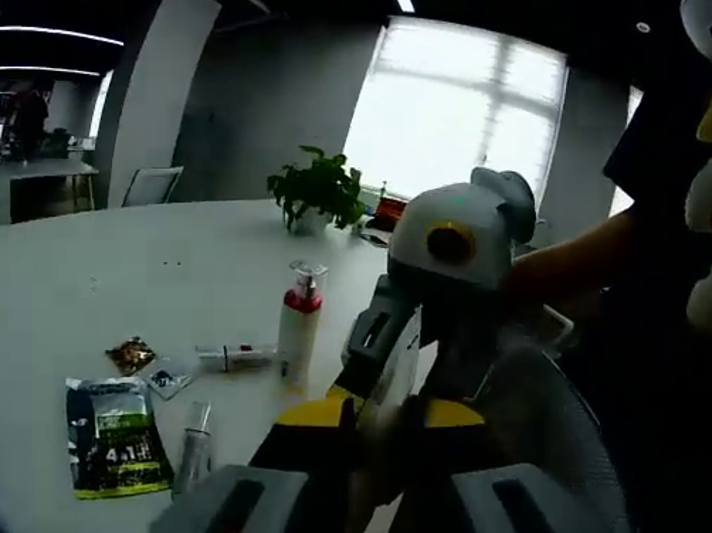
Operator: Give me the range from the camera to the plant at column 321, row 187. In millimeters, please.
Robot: 1056 mm
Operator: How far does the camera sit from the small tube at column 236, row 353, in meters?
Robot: 0.360 m
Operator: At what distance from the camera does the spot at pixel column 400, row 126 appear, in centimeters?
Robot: 245.4 cm
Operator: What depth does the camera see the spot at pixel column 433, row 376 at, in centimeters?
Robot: 15.9 cm
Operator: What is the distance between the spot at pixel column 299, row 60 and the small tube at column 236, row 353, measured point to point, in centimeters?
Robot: 318.8 cm
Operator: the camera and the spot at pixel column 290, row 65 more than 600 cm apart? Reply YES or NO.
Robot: NO
